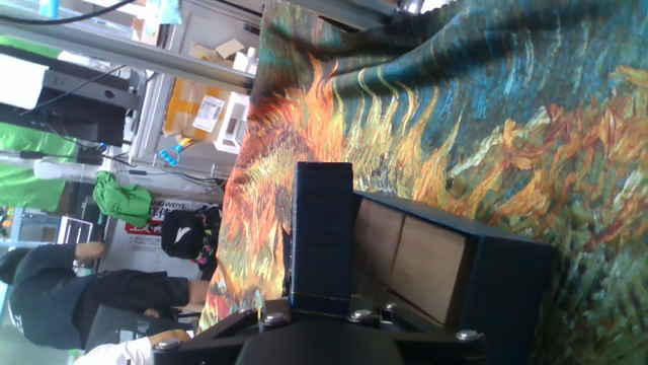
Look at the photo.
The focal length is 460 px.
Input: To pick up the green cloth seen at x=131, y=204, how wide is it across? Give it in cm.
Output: 18.6 cm.
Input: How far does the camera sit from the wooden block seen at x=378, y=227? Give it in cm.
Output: 36.4 cm.
